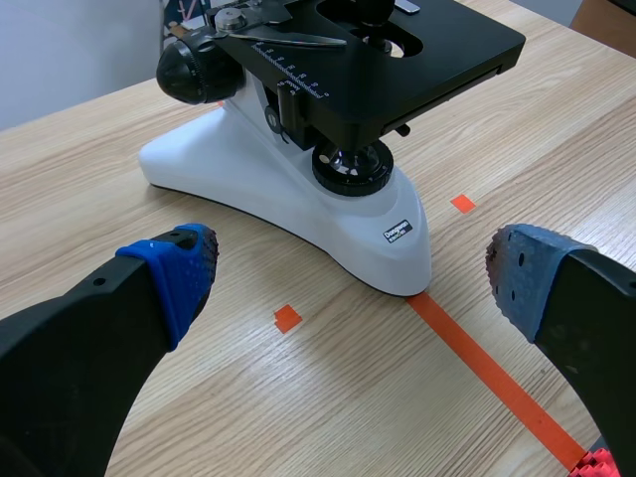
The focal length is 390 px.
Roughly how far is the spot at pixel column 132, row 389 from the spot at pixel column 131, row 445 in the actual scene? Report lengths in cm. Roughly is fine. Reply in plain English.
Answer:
In the real scene, the spot at pixel column 132, row 389 and the spot at pixel column 131, row 445 are separated by 22 cm, point to point.
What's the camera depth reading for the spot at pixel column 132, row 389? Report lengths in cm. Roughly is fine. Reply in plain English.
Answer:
The camera is separated from the spot at pixel column 132, row 389 by 9 cm.
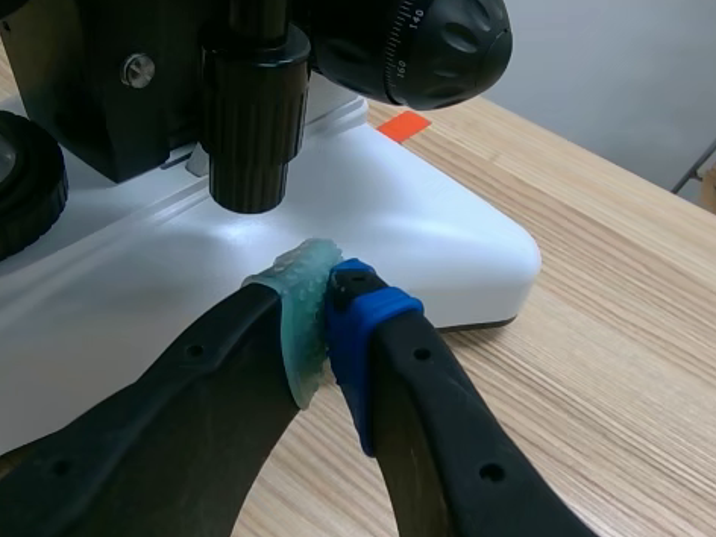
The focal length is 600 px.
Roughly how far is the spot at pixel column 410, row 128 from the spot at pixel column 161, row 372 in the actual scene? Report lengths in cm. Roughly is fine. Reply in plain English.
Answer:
In the real scene, the spot at pixel column 410, row 128 and the spot at pixel column 161, row 372 are separated by 32 cm, point to point.
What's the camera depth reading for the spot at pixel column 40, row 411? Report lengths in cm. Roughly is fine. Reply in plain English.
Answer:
The camera is separated from the spot at pixel column 40, row 411 by 18 cm.
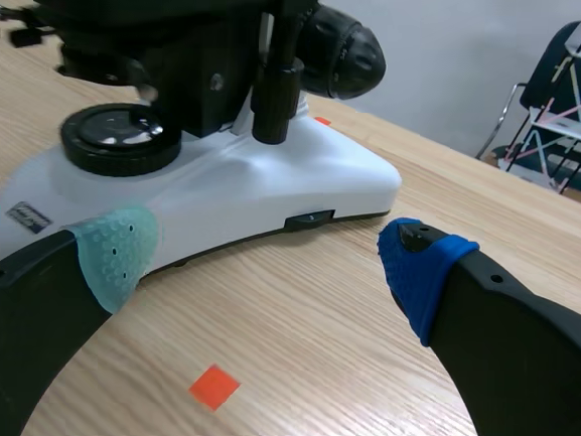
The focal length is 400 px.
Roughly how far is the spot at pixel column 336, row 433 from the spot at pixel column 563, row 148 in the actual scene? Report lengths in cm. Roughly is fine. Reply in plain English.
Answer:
In the real scene, the spot at pixel column 336, row 433 and the spot at pixel column 563, row 148 are separated by 102 cm, point to point.
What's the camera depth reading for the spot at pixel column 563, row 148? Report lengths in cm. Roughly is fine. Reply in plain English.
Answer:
The camera is separated from the spot at pixel column 563, row 148 by 94 cm.
